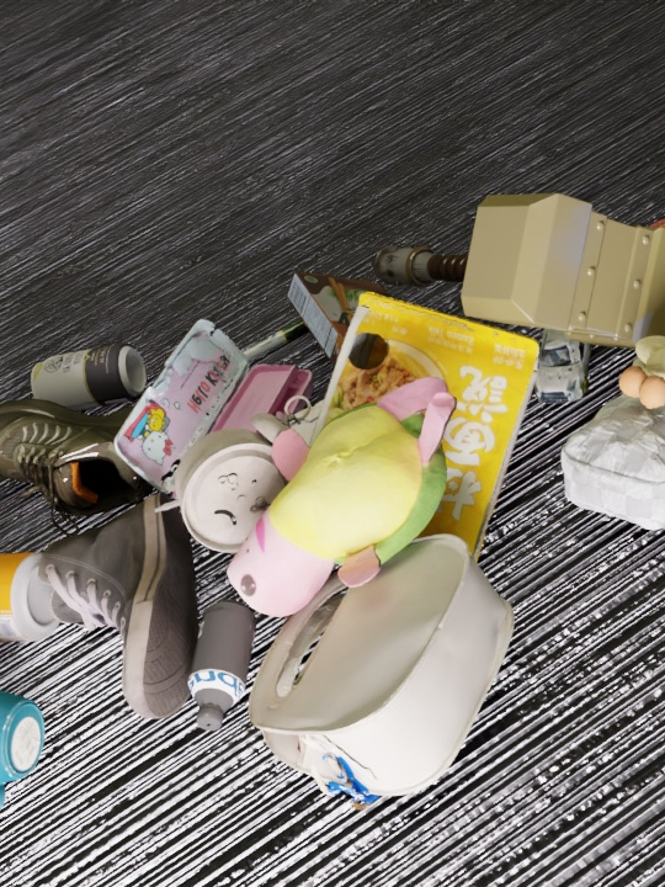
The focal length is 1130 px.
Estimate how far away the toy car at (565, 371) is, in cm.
105.4
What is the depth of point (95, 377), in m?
1.220
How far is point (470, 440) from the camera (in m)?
0.915
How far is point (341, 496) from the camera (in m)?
0.840
